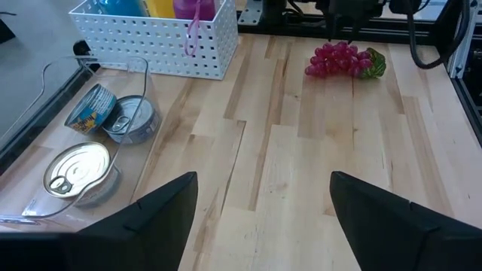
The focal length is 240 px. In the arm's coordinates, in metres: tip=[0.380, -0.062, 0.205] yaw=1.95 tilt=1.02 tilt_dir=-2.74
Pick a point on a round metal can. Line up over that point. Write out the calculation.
Round metal can: pixel (79, 165)
Where the gripper would land: (260, 270)
Gap right in the image ≈ -0.244 m
Gap up in the image ≈ 0.122 m
Image right, in the arm's axes = (cos(yaw), sin(yaw)) = (cos(1.95), sin(1.95)) = (-0.370, 0.929)
Image up, in the arm's axes = (-sin(yaw), cos(yaw)) = (-0.929, -0.370)
Move = gap right × image right + gap up × image up = -0.244 × (-0.370, 0.929) + 0.122 × (-0.929, -0.370) = (-0.023, -0.272) m
New position = tip + move = (0.380, -0.062) + (-0.023, -0.272) = (0.357, -0.334) m
Distance to move = √((-0.023)² + (-0.272)²) = 0.273 m
Lined up before moving (within 0.02 m)? 0.273 ≥ 0.02, so no
